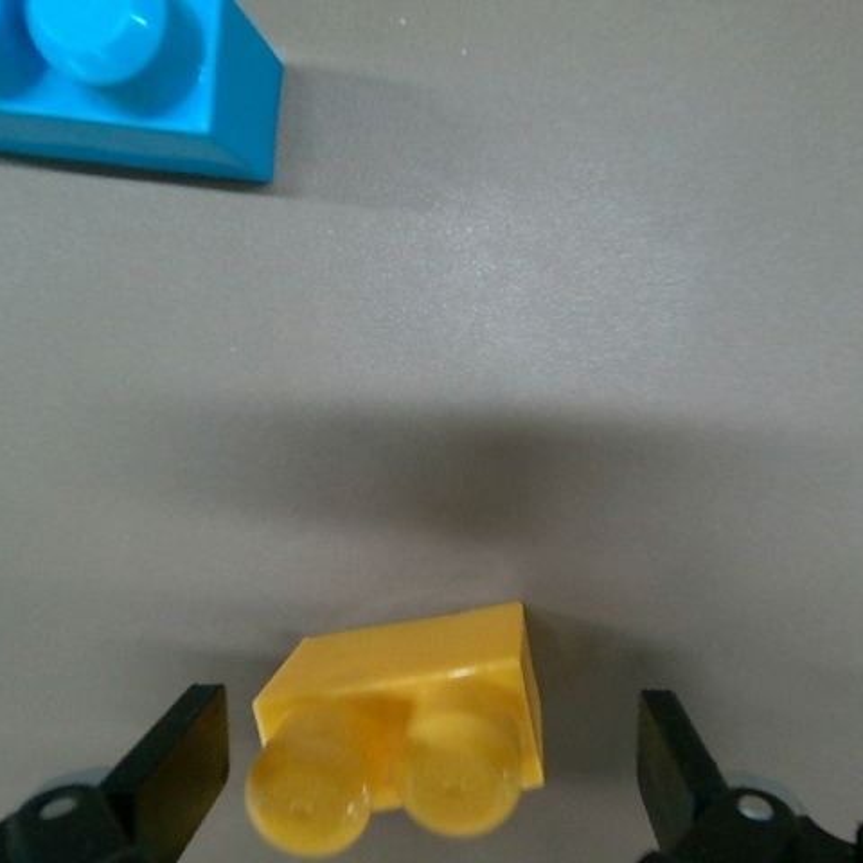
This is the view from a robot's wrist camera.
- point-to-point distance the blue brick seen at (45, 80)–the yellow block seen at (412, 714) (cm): 15.5
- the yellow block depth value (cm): 15.4
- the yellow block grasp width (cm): 6.2
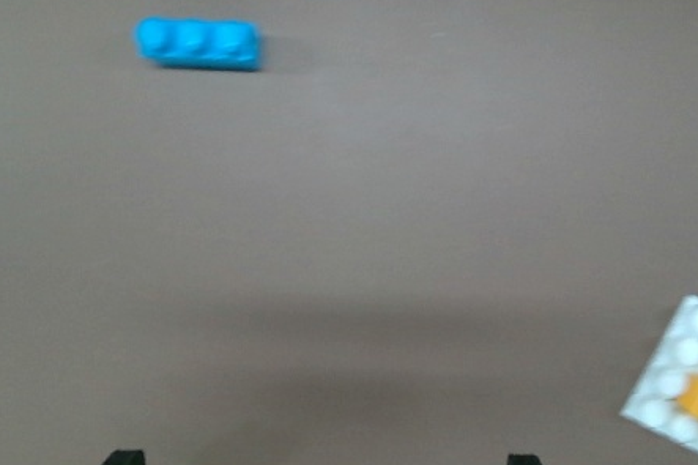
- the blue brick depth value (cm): 50.6
